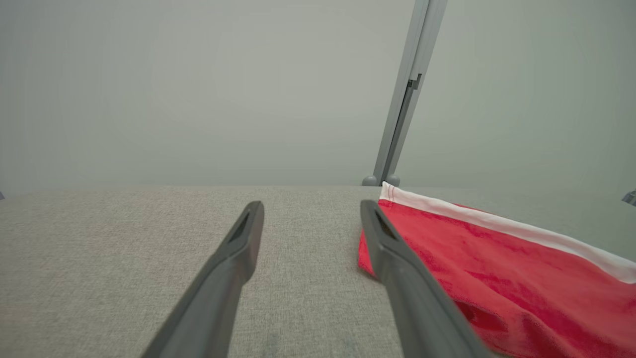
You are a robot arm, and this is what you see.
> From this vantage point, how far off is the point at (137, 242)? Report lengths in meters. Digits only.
0.222
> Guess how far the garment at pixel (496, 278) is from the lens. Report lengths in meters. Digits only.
0.194
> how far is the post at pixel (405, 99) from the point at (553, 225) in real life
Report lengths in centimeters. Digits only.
40.1
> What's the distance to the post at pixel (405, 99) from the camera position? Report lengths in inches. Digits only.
23.4
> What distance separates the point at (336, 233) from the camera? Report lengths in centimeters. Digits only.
25.6
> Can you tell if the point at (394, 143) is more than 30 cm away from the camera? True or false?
True.
